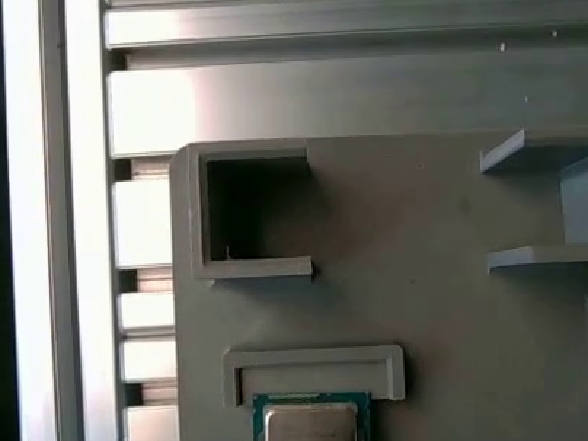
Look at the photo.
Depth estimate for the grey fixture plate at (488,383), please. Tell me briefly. Approximately 7.6 inches.
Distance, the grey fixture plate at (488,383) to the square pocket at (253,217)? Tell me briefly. Looks like 3.9 inches.
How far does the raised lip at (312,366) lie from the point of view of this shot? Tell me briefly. Maybe 7.3 inches.
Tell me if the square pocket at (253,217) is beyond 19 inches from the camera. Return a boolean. false
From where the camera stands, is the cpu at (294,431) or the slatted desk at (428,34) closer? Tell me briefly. I'd say the cpu.
